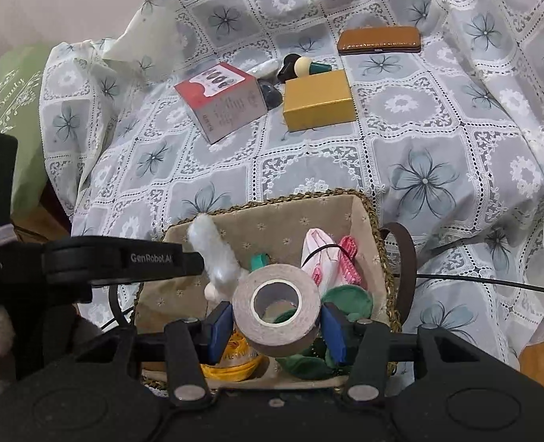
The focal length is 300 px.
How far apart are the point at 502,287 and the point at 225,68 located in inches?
19.68

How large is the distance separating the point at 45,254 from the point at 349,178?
266mm

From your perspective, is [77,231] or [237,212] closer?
[237,212]

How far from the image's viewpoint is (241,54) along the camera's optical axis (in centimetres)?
56.5

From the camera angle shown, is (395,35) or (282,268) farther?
(395,35)

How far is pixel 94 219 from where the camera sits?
0.414 metres

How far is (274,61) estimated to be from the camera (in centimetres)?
43.3

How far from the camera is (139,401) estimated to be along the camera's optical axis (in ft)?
0.172

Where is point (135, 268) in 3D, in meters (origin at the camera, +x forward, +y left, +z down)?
(0.120, 0.060, 0.020)

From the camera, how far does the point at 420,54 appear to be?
394 millimetres

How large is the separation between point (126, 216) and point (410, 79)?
44.6 centimetres

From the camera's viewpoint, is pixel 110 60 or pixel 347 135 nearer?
pixel 347 135

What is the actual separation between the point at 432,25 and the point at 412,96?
219 millimetres

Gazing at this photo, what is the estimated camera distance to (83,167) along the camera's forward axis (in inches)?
19.71

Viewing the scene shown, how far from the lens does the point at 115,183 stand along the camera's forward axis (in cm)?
43.8

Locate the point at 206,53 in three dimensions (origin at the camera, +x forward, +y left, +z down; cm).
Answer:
(56.9, 14.3, -37.0)

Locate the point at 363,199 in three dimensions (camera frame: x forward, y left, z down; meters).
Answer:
(0.271, -0.086, -0.021)

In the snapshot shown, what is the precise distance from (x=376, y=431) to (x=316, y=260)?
21.7 centimetres

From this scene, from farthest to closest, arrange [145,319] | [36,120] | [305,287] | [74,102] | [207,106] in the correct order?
[74,102] > [36,120] > [207,106] > [145,319] > [305,287]

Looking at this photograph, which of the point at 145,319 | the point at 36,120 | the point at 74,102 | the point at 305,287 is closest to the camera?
the point at 305,287

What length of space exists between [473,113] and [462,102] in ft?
0.076

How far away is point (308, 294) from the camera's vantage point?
0.476 ft

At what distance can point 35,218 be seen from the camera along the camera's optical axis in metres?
0.569
